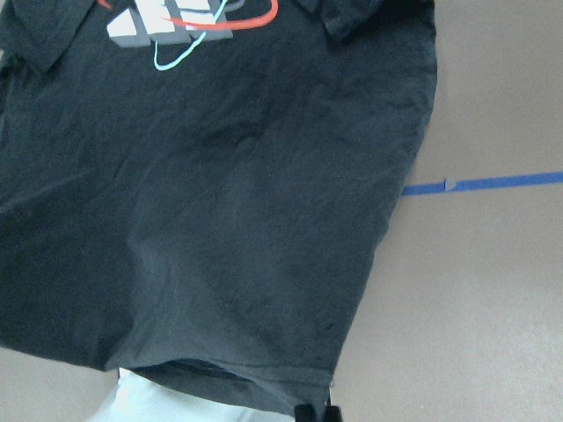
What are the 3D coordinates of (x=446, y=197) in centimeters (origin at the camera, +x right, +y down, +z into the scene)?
(14.7, -1.1, 36.6)

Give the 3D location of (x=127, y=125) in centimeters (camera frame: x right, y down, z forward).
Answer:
(-17.3, -9.4, 45.2)

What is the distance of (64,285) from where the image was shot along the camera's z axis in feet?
1.365

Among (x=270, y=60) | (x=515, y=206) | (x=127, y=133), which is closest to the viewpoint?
(x=515, y=206)

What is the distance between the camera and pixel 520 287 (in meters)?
0.352

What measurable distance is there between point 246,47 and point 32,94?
0.289 meters

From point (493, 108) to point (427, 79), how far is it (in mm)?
65

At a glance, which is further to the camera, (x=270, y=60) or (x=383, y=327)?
(x=270, y=60)

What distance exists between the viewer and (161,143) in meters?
0.430

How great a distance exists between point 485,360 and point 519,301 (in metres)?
0.060

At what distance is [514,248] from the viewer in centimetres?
35.3

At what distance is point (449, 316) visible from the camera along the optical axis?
36.5cm

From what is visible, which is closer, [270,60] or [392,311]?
[392,311]

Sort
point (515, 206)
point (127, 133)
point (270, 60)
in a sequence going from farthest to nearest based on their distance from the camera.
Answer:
point (127, 133), point (270, 60), point (515, 206)

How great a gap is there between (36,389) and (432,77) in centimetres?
53.3

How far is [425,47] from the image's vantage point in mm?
384

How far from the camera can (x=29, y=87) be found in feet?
1.667

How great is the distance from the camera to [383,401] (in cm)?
37.6

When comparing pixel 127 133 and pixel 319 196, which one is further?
pixel 127 133

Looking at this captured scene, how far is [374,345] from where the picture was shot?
37.9 centimetres

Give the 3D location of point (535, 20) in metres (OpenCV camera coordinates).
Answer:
(0.226, -0.170, 0.362)

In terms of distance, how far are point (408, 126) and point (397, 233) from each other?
99 mm

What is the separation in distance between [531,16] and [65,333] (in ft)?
1.745
